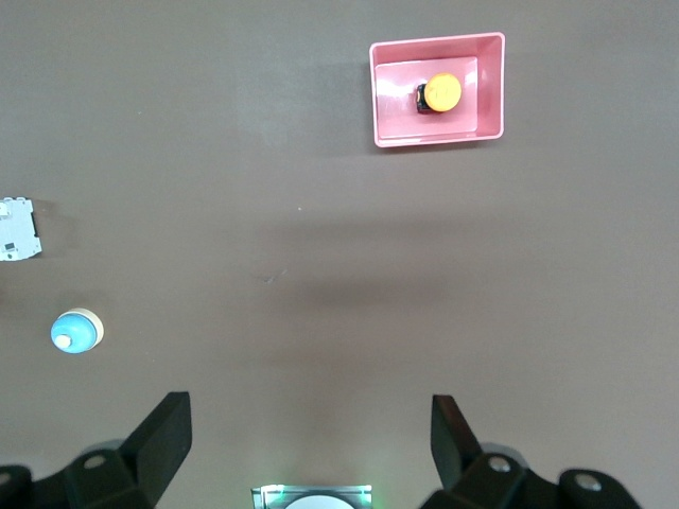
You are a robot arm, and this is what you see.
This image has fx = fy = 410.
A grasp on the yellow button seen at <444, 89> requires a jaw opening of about 0.039 m.
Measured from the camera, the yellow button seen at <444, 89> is 0.437 m away.
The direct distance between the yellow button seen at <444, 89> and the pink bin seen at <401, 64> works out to 0.097 m.
